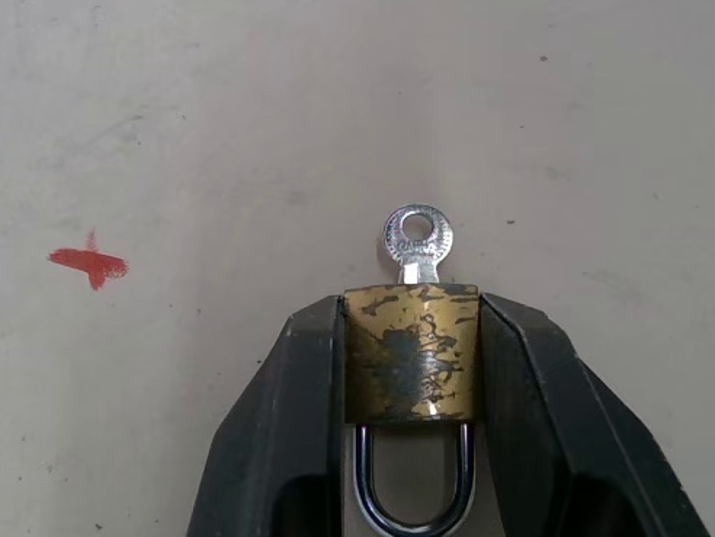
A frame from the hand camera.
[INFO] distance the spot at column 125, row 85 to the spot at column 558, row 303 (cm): 10
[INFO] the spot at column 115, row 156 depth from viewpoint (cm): 12
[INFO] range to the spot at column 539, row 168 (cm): 12
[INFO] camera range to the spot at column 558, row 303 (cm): 10
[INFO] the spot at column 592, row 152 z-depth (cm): 12
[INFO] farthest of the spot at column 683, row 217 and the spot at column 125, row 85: spot at column 125, row 85
